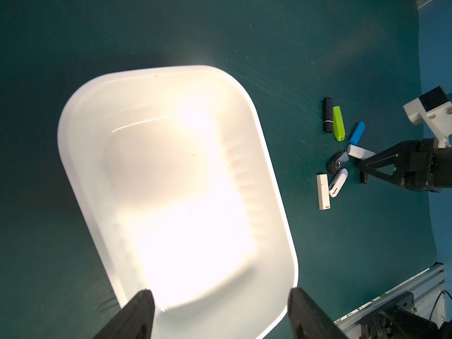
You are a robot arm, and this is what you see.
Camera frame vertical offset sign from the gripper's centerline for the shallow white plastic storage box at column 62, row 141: Up
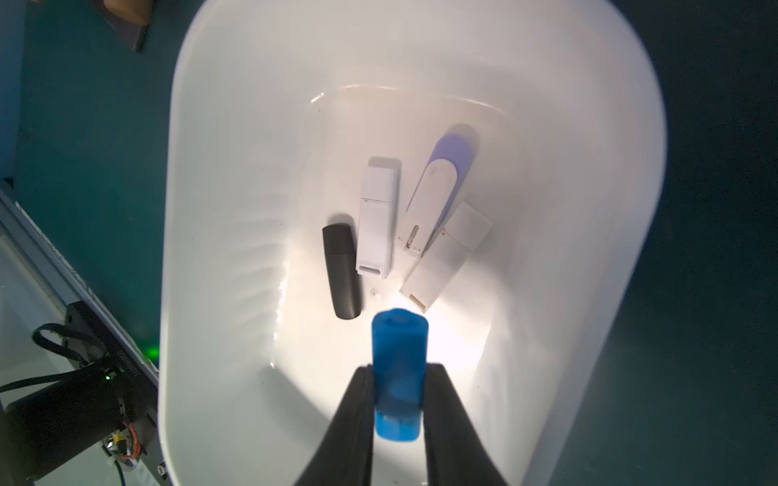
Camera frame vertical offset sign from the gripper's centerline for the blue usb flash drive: Up
